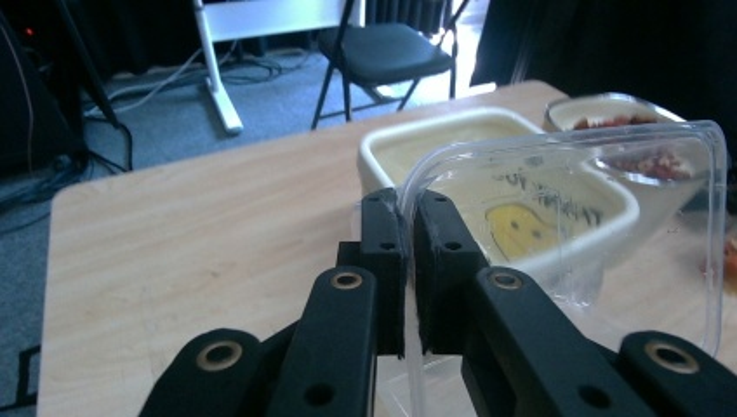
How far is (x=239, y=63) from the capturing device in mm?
2061

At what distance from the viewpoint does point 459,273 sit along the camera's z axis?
0.08 meters

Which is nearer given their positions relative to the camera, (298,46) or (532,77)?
(532,77)

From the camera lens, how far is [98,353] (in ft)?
1.01

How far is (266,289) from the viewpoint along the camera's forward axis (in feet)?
1.18

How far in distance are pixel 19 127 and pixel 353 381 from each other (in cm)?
155.6

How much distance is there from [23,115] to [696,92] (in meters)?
2.06

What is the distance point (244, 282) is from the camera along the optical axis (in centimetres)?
36.4

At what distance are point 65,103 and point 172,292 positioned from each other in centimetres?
145.3

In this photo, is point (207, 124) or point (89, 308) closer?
point (89, 308)

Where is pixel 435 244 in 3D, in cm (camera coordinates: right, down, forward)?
(1.4, 0.8, 8.1)

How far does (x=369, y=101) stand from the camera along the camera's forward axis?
5.725 ft

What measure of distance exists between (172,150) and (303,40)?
108.6 cm

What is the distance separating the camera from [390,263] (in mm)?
82

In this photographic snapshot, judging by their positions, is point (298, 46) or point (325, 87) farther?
point (298, 46)

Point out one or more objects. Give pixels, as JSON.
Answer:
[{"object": "clear lid", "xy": [609, 200]}]

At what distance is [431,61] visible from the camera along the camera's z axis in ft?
3.88

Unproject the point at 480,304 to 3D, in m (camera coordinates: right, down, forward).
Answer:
(0.021, 0.018, 0.071)
